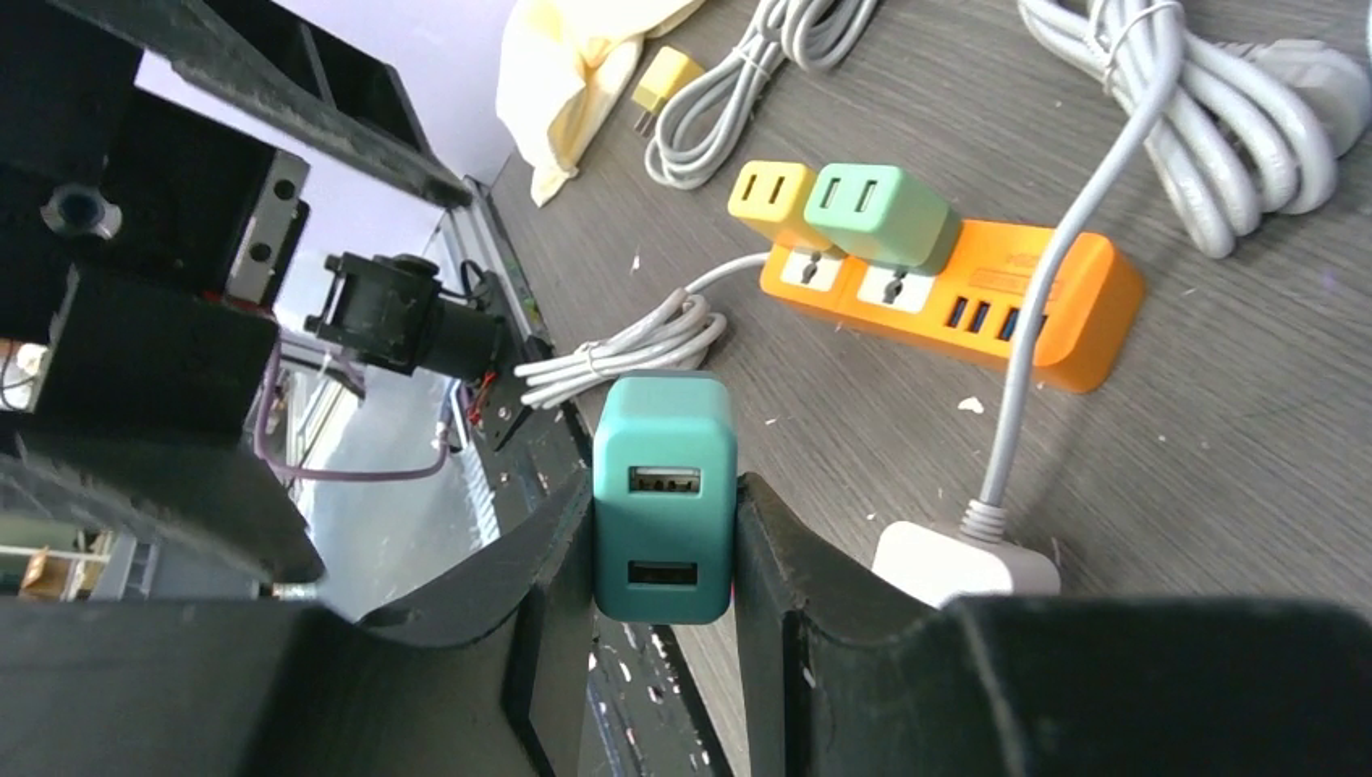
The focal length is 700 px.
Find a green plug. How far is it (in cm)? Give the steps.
Pixel: (884, 217)
Opposite edges: (816, 184), (951, 246)
Apparent size = sqrt((951 - 816)^2 + (246 - 184)^2) = 149 px
Real size: about 5.6 cm
Distance = focal length * real size / apparent size = 700 * 5.6 / 149 = 26.3 cm
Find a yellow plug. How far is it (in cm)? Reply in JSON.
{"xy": [673, 68], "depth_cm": 48.4}
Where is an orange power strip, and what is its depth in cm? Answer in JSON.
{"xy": [950, 314], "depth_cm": 26.5}
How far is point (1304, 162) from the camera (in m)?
0.195
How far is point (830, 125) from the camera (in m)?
0.386
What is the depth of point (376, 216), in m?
0.817
